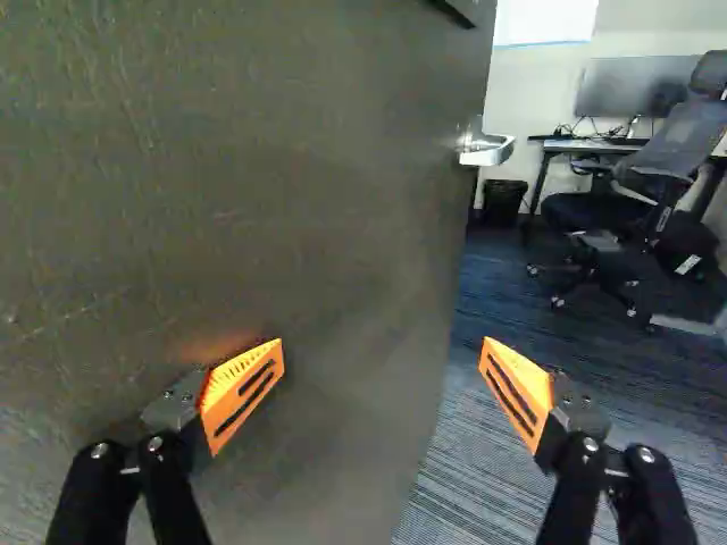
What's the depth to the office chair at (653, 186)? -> 129.1 cm
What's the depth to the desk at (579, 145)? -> 189.7 cm
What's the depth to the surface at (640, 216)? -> 130.8 cm
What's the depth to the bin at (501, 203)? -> 252.2 cm
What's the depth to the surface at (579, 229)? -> 144.3 cm
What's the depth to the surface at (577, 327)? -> 145.7 cm
